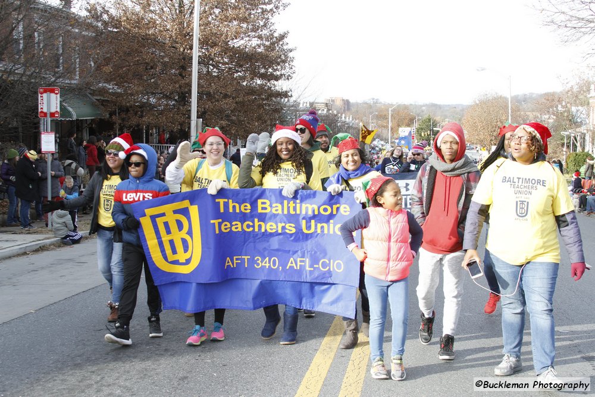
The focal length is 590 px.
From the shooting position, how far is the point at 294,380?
4.38 meters

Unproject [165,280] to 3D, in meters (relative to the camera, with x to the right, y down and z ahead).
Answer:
(-1.21, 0.75, 5.41)

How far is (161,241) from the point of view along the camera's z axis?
5.37 meters

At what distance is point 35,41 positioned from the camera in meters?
15.3

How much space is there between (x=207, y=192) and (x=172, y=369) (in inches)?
62.6

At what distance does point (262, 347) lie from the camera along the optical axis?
5.18m

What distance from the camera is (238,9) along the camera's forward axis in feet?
83.6

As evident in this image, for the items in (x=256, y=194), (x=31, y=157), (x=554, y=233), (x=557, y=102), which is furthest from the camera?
(x=557, y=102)

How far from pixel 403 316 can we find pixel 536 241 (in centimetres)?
108

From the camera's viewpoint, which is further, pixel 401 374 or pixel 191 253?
pixel 191 253

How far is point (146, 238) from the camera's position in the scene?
533 cm

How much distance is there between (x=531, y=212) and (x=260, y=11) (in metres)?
23.7

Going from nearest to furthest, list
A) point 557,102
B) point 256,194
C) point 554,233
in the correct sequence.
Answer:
point 554,233 < point 256,194 < point 557,102

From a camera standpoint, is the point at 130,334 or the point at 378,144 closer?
the point at 130,334

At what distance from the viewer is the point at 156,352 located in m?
5.07

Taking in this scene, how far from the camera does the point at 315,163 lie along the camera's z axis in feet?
20.1

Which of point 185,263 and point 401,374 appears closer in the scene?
point 401,374

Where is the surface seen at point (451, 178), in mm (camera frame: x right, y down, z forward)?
(1282, -168, 4891)

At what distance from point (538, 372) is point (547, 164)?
148cm

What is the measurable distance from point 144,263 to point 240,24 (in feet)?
71.5

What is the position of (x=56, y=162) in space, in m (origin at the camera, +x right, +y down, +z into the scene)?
(-5.76, -0.87, 14.05)

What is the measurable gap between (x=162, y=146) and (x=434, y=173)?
25.1 metres

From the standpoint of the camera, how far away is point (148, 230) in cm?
533
